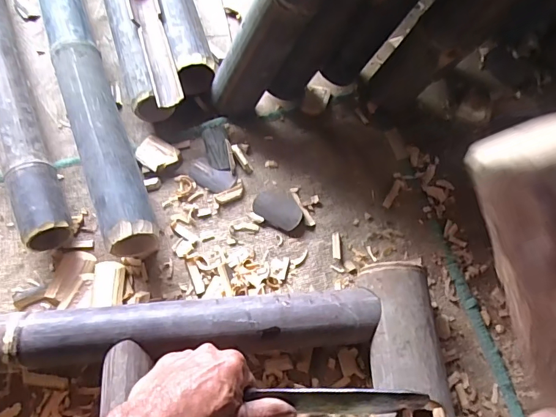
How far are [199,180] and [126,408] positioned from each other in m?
0.31

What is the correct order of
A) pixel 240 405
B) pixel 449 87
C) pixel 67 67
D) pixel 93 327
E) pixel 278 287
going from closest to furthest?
pixel 240 405
pixel 93 327
pixel 278 287
pixel 67 67
pixel 449 87

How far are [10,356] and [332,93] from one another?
0.52m

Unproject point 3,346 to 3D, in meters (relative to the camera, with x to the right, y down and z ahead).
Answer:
(-0.276, 0.139, 0.435)

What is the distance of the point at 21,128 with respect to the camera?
0.56 meters

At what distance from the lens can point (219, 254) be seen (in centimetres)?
54.4

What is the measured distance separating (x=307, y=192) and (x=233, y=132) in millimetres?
134

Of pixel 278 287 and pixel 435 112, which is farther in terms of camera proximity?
pixel 435 112

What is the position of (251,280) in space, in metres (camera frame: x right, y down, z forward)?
(-0.032, 0.088, 0.527)

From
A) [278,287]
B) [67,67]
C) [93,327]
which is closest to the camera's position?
[93,327]

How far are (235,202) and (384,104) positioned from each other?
10.04 inches

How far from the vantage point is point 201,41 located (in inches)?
24.00

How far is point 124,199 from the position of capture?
49.9 centimetres

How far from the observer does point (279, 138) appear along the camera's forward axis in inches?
23.88

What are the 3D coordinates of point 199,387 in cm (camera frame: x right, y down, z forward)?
(-6.6, 15.0, 36.2)

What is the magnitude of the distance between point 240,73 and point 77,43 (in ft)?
0.81

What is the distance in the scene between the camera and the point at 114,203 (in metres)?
0.50

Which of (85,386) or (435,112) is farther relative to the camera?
(435,112)

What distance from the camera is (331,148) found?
610 mm

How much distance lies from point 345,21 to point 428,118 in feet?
0.62

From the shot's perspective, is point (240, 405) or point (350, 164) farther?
point (350, 164)

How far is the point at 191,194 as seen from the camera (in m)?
0.58

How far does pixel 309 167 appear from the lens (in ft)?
1.95
